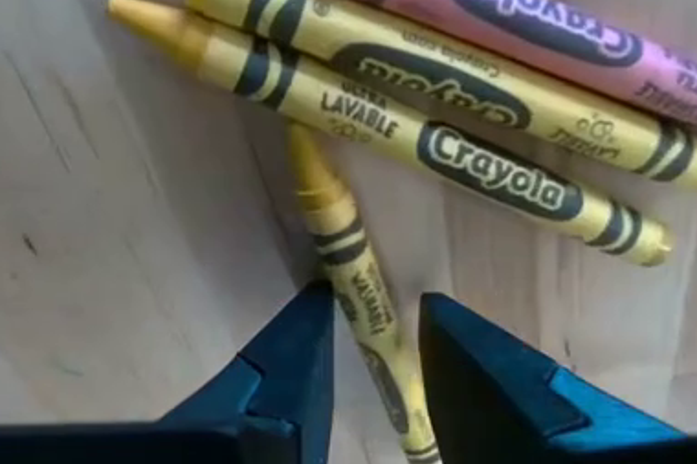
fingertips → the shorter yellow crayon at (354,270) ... 1.4 cm
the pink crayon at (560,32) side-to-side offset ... Right 2.0 cm
